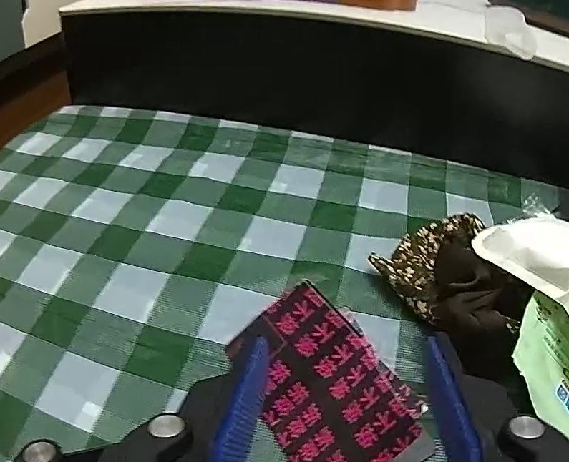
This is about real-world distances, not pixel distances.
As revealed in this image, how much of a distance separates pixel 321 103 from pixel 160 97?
13.8cm

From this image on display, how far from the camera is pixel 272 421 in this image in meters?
0.16

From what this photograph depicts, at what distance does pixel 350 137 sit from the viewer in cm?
32.1

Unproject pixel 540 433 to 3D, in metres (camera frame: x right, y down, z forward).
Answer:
(0.047, 0.039, 0.066)

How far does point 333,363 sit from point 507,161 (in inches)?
8.76

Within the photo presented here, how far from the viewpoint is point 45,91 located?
1309 millimetres

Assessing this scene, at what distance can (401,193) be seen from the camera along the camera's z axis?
28.6cm

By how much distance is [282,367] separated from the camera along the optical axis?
164 millimetres

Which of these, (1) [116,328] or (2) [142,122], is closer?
(1) [116,328]

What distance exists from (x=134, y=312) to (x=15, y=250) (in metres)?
0.10

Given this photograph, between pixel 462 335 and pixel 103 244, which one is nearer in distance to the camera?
pixel 462 335

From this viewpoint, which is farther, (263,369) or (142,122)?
(142,122)

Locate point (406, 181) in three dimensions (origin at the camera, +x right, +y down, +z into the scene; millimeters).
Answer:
(84, -35, 295)

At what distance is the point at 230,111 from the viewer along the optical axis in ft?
1.11

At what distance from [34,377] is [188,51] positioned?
9.92 inches

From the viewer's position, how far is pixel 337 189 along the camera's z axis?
28.9 centimetres

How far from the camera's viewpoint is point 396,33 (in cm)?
26.3

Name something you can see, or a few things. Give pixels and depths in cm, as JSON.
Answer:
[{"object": "checked cloth", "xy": [61, 267], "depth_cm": 22.6}, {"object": "black packet", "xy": [340, 402], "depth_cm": 14.6}]
